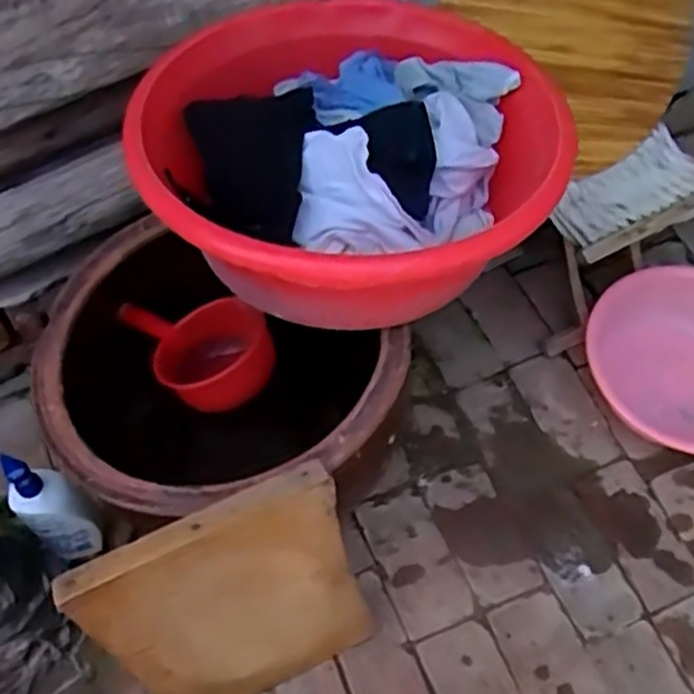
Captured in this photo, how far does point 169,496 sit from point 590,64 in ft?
3.285

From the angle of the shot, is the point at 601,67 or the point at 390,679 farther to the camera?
the point at 601,67

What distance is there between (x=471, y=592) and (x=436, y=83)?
0.797 m

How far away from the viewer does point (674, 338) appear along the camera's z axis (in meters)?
1.349

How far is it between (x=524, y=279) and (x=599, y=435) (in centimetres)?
36.4

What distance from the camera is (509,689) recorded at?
1167 millimetres

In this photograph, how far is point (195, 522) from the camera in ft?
2.662

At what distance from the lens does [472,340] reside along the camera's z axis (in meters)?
1.512

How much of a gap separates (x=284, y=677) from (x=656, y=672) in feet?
1.916

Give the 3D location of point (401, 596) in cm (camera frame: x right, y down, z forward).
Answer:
(9.0, 41.4, 124.8)

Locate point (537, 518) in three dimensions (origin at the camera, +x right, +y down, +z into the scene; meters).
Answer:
(0.331, 0.297, 1.314)

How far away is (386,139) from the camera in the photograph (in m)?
0.873

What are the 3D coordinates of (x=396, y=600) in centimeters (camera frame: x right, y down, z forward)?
(8.3, 41.9, 124.5)

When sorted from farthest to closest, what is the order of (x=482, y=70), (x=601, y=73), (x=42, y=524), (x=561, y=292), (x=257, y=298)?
(x=561, y=292)
(x=601, y=73)
(x=42, y=524)
(x=482, y=70)
(x=257, y=298)

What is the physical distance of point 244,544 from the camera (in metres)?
0.845

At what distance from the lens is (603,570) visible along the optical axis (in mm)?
1270

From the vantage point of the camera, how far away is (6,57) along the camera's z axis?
3.410ft

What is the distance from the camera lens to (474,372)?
146.9 centimetres

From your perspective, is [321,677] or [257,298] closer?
[257,298]

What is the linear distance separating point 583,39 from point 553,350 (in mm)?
555

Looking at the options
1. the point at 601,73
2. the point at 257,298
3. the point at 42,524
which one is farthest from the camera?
the point at 601,73

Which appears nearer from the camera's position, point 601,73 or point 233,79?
point 233,79

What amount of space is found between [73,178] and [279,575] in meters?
0.699
